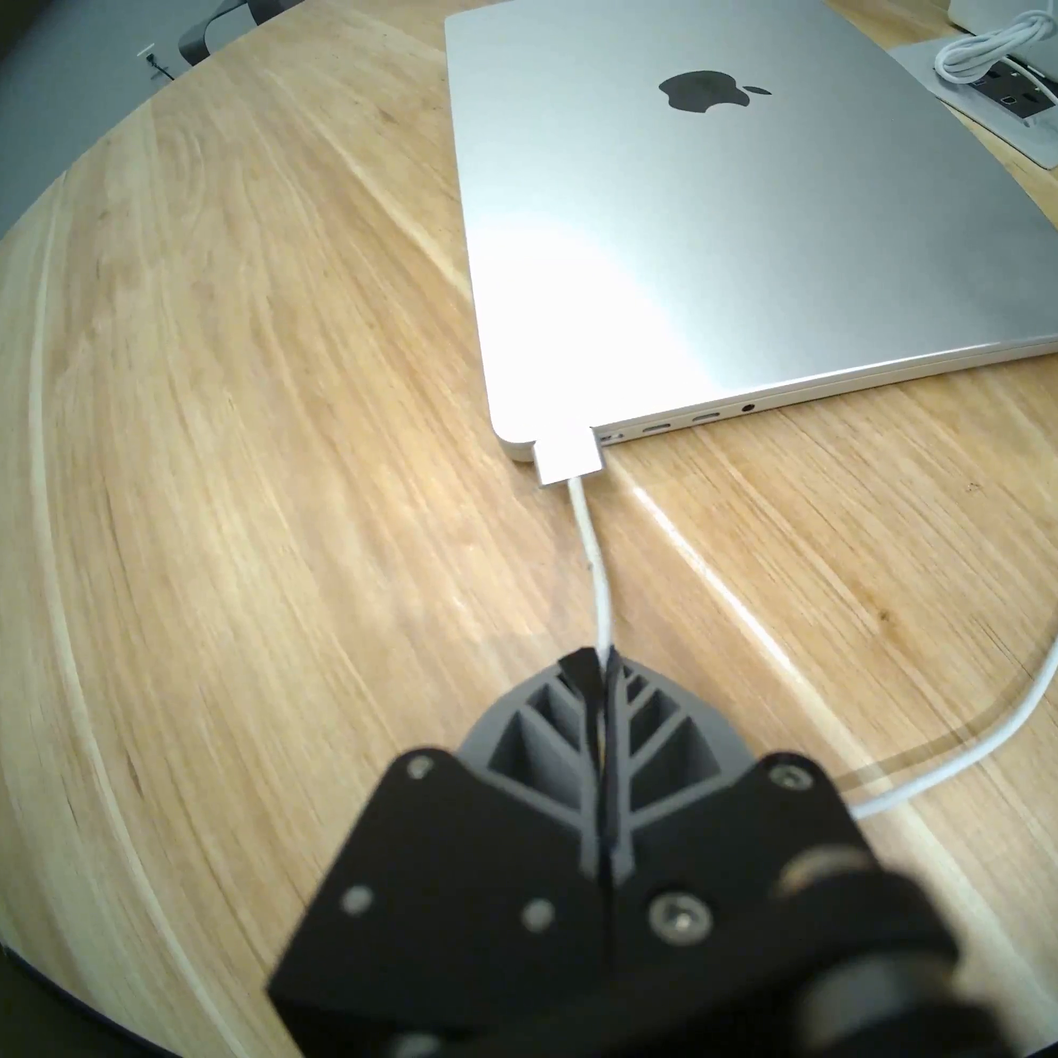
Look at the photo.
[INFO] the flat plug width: 1.8 centimetres.
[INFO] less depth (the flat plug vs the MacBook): The flat plug.
